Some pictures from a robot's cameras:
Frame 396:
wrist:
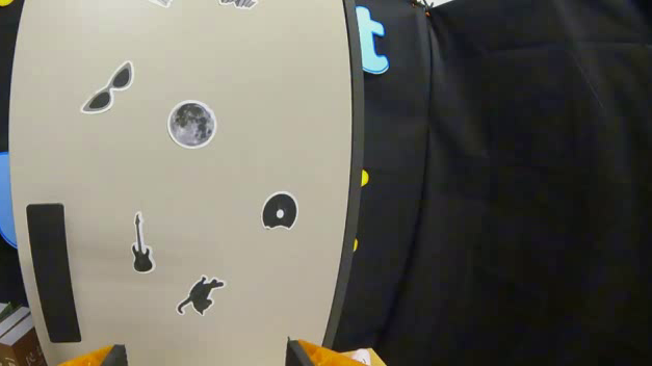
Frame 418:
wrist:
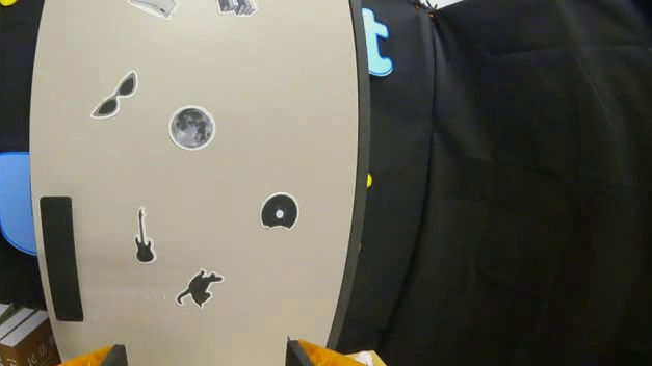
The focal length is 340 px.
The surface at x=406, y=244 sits 977 mm from the camera.
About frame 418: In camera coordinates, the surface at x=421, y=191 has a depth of 971 mm.
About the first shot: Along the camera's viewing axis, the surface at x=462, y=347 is 865 mm out.
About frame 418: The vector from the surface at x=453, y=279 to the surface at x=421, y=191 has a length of 320 mm.
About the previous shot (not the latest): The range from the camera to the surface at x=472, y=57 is 870 mm.
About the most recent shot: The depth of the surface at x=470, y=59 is 890 mm.
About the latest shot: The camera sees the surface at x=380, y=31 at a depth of 844 mm.
